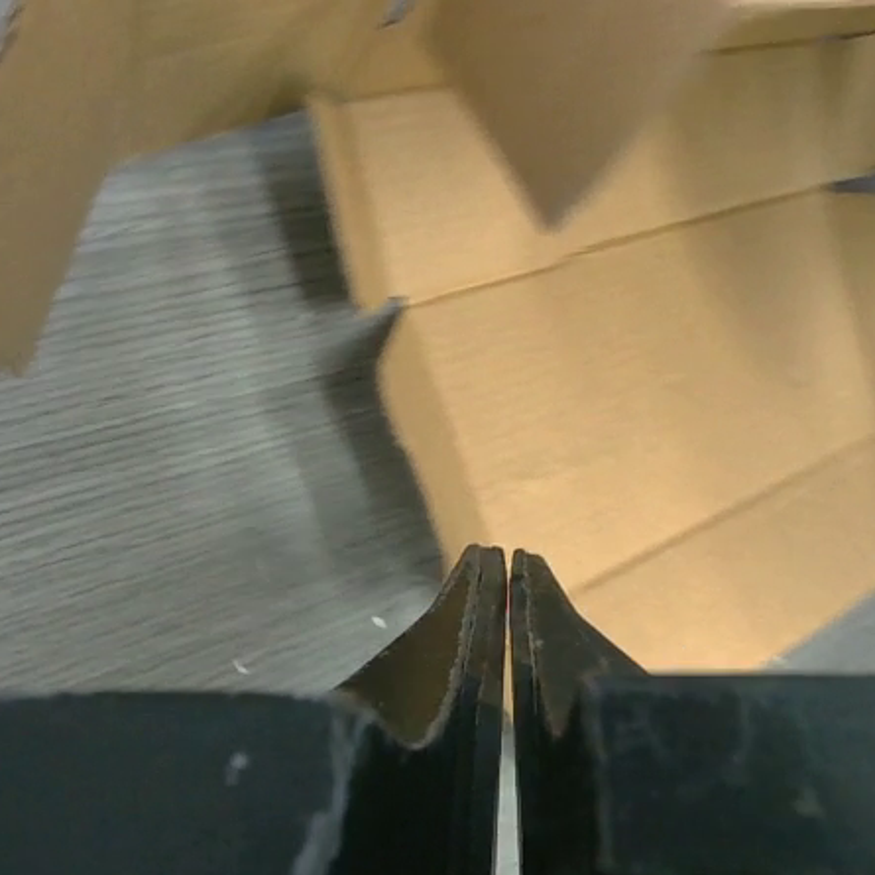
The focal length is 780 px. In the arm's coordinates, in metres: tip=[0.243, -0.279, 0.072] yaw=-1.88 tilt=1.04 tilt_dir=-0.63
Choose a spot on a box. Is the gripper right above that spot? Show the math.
Box: at (663, 339)
Spot straight below the gripper: (399, 561)
Offset right in the image ≈ 0.085 m
Offset up in the image ≈ 0.068 m
Image right, in the arm's axes = (cos(yaw), sin(yaw)) = (cos(-1.88), sin(-1.88)) = (-0.304, -0.953)
Image up, in the arm's axes = (-sin(yaw), cos(yaw)) = (0.953, -0.304)
Move = offset right × image right + offset up × image up = 0.085 × (-0.304, -0.953) + 0.068 × (0.953, -0.304) = (0.039, -0.102) m
Goal = tip + move = (0.243, -0.279) + (0.039, -0.102) = (0.282, -0.381) m
Length of the move = √(0.039² + (-0.102)²) = 0.109 m
Lined up (within 0.02 m)? 0.109 ≥ 0.02, so no
